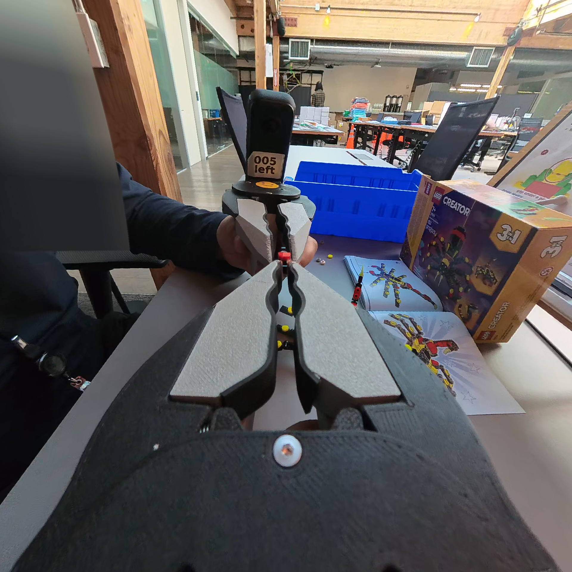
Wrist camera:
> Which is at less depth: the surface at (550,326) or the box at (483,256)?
The closer one is the box at (483,256).
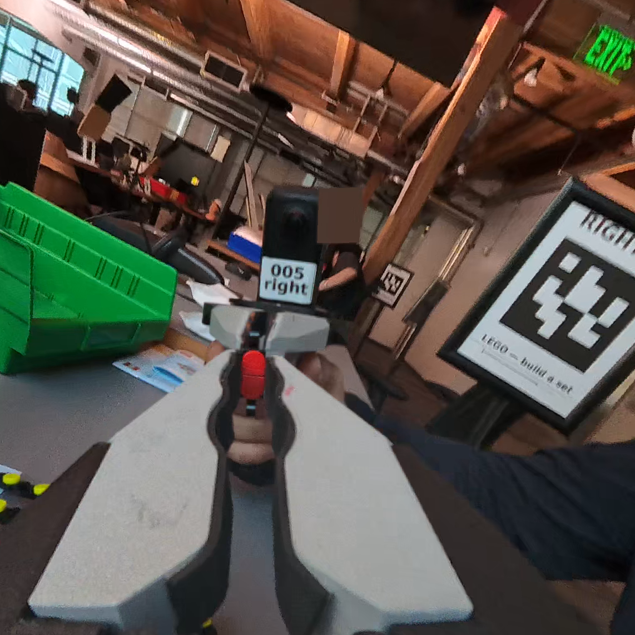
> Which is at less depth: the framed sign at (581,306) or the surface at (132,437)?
The closer one is the surface at (132,437).
